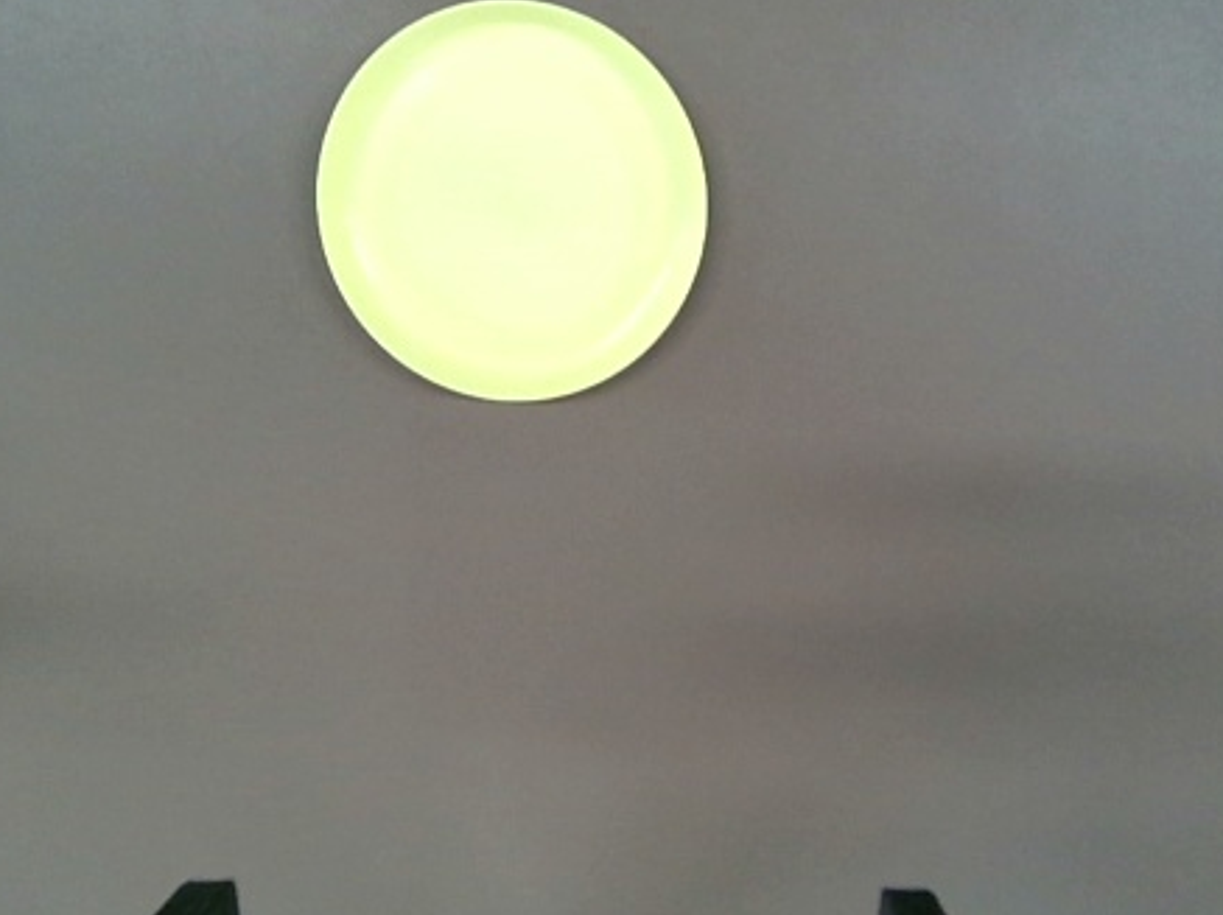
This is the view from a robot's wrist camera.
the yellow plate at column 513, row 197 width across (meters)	0.185
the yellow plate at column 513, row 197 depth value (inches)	20.7
